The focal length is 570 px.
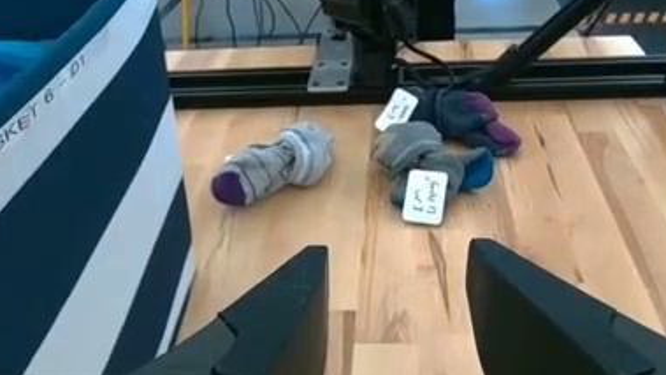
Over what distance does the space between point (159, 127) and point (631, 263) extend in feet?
1.23

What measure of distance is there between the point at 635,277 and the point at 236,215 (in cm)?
34.8

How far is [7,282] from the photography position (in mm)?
207

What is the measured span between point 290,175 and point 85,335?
0.30 m

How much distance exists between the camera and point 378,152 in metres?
0.54

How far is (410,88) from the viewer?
636 mm

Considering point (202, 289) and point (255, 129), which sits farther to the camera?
point (255, 129)

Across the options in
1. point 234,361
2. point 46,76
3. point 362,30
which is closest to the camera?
point 234,361

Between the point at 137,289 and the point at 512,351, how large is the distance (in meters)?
0.30

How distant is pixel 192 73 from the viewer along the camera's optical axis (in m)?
0.78

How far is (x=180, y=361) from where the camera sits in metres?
0.06

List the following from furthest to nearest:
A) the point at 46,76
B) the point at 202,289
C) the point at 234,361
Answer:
the point at 202,289, the point at 46,76, the point at 234,361

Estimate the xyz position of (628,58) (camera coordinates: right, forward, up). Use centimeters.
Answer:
(37.0, 69.2, 16.1)

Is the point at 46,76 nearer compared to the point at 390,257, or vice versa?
the point at 46,76

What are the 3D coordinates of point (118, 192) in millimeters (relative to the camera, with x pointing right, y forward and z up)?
(-114, 308, -3)

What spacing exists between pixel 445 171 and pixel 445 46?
0.34 meters

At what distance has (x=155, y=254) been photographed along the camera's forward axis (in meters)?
0.38

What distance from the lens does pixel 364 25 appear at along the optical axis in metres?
0.62

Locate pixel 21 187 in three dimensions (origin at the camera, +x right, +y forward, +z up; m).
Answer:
(-0.115, 0.214, 0.000)

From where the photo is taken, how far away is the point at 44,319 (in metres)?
0.23

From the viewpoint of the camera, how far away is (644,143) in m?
0.58

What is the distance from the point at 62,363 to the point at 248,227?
282 mm

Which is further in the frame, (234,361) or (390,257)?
(390,257)
